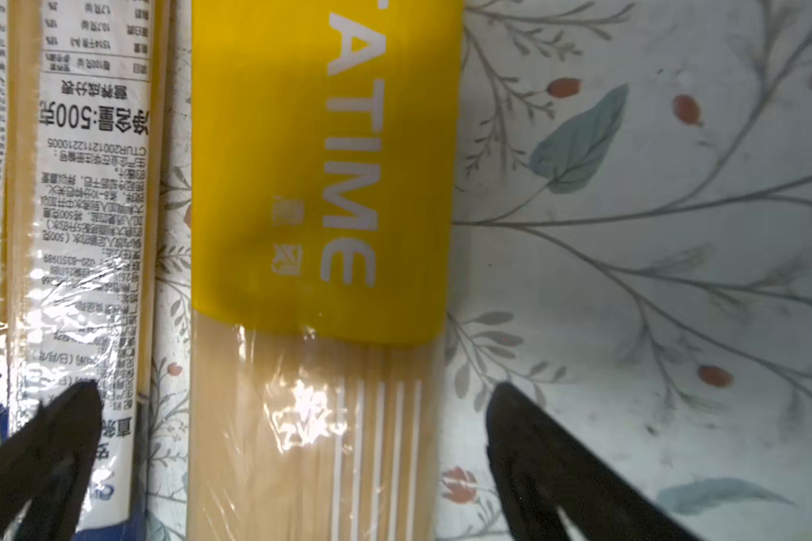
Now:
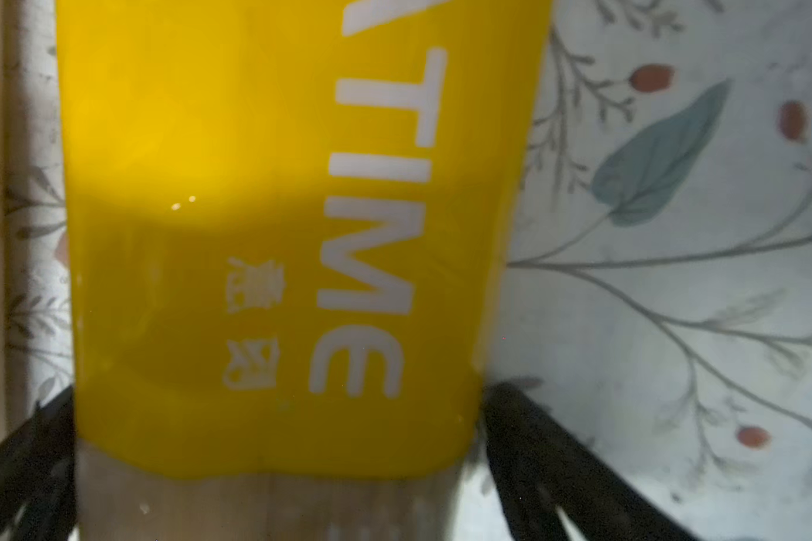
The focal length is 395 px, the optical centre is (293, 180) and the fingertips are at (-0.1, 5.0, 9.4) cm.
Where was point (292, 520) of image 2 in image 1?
[315, 367]
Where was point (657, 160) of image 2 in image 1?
[579, 143]
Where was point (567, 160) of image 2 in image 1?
[509, 148]
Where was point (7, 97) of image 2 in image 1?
[165, 127]
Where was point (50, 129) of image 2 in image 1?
[184, 144]
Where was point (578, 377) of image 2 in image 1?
[542, 314]
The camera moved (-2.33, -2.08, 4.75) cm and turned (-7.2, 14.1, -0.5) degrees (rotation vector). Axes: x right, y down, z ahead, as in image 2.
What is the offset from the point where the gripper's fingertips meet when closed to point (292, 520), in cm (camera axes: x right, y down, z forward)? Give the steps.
Same point in image 1: (315, 367)
Lens distortion: small
Corrected for the turn = (315, 367) rotated by (7.2, -14.1, 0.5) degrees = (217, 311)
Shift in y = 311 − 520 = -209 px
Pixels from centre = 311 − 180 = 131 px
Depth = (focal length × move down − pixels from centre × move ahead) ÷ shift = (395 × (-2.08) − 131 × 4.75) ÷ (-209) = (-821.6 − 622.25) ÷ (-209) = -1443.85 ÷ (-209) = 6.9 cm
Right of the camera ≈ 0.0 cm
Down from the camera ≈ 5.6 cm
From the fingertips = (right, down, depth) − fingertips = (0.0, 5.6, 6.9) − (-0.1, 5.0, 9.4) = (0.1, 0.6, -2.5) cm
Between the fingers? maybe
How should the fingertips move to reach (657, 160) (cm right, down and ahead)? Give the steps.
Same point in image 1: (579, 143)
Lens distortion: small
Corrected for the turn = (579, 143) rotated by (7.2, -14.1, 0.5) degrees = (455, 102)
Shift in x = 455 − 657 = -202 px
Pixels from centre = 455 − 293 = 162 px
Depth = (focal length × move right − pixels from centre × move ahead) ÷ shift = (395 × (-2.33) − 162 × 4.75) ÷ (-202) = (-920.35 − 769.5) ÷ (-202) = -1689.85 ÷ (-202) = 8.4 cm
Right of the camera = (x − centre x) × depth ÷ focal length = (657 − 293) × 8.4 ÷ 395 = 7.7 cm
Down from the camera = (y − centre y) × depth ÷ focal length = (160 − 180) × 8.4 ÷ 395 = -0.4 cm
From the fingertips = (right, down, depth) − fingertips = (7.7, -0.4, 8.4) − (-0.1, 5.0, 9.4) = (7.8, -5.4, -1.0) cm
Between the fingers? no
